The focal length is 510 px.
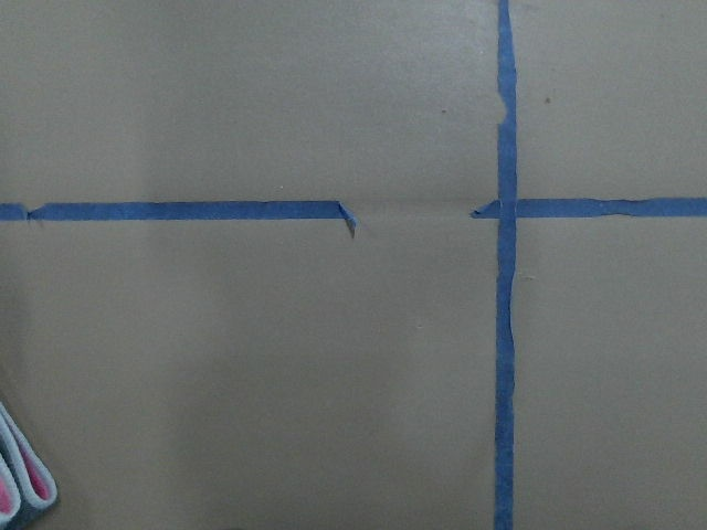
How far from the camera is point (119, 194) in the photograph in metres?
0.288

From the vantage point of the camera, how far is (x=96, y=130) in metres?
0.289

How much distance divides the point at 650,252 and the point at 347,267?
162 millimetres

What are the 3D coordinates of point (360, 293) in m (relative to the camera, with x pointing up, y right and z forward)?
(-0.016, 0.003, 0.282)

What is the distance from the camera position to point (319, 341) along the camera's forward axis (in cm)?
28.3

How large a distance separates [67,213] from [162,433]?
5.36 inches

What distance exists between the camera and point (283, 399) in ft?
0.935

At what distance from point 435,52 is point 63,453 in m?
0.308

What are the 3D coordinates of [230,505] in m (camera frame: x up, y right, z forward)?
(-0.136, -0.070, 0.287)

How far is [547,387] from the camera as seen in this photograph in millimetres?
276

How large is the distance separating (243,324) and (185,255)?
51 mm

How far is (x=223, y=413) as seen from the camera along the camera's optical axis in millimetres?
287

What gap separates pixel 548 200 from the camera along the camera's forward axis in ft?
0.902

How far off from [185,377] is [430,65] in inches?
8.65

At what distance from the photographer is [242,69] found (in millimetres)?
284

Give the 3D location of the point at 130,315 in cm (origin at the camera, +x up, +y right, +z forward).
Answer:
(-2.9, -12.7, 28.9)

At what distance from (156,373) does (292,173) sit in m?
0.136

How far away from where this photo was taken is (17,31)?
0.291m
